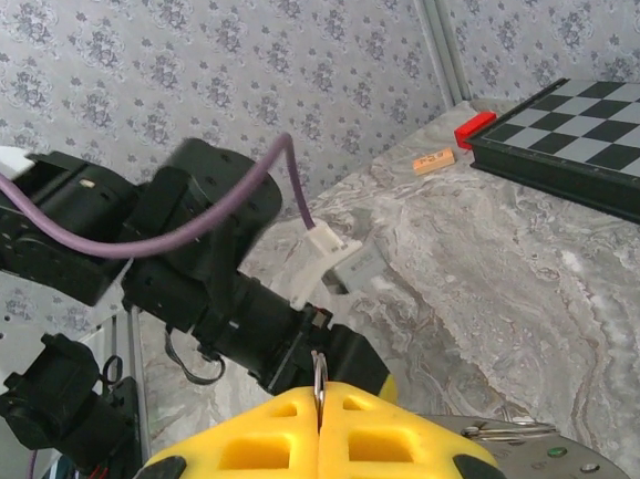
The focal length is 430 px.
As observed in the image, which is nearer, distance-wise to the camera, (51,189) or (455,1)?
(51,189)

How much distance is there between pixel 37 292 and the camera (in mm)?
679

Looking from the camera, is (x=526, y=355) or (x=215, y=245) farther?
(x=526, y=355)

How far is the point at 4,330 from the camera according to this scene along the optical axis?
0.383 m

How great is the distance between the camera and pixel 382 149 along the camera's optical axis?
2.817 feet

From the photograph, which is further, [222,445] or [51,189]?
[51,189]

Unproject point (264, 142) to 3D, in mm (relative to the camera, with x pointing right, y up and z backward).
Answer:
(-98, 170, -756)

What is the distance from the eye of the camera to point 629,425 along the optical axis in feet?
0.927

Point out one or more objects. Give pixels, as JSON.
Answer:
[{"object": "keyring", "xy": [318, 368]}]

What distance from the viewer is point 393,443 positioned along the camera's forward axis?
7.1cm

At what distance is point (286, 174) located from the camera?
0.790 metres

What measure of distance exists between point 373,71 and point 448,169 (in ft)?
0.894

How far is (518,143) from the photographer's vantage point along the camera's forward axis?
21.20 inches

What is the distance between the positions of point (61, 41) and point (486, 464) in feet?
2.376

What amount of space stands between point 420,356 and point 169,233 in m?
0.261

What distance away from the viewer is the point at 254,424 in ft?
0.240

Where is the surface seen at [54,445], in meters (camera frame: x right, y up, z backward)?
(-0.265, -0.206, -0.421)

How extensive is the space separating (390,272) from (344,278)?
0.692 feet
